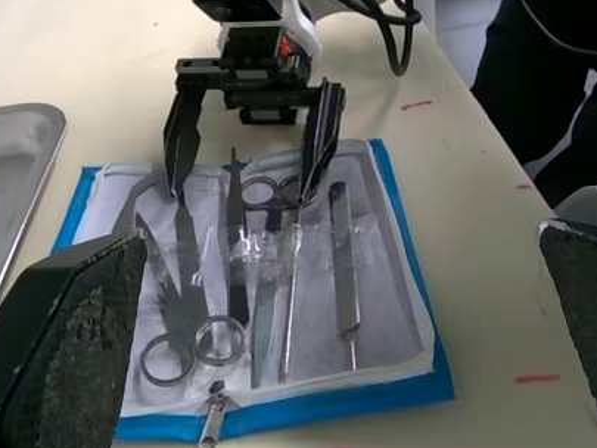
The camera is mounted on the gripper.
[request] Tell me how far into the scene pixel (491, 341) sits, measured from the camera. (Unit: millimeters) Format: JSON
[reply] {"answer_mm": 240}
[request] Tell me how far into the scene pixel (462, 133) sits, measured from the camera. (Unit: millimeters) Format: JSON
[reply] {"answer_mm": 338}
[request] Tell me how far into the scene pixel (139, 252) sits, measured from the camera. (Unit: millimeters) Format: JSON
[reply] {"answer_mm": 99}
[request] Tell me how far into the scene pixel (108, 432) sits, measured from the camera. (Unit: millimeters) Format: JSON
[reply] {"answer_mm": 82}
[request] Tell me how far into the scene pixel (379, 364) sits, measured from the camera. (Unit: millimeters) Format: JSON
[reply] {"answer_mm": 238}
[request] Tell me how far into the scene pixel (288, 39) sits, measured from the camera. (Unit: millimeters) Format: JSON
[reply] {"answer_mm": 324}
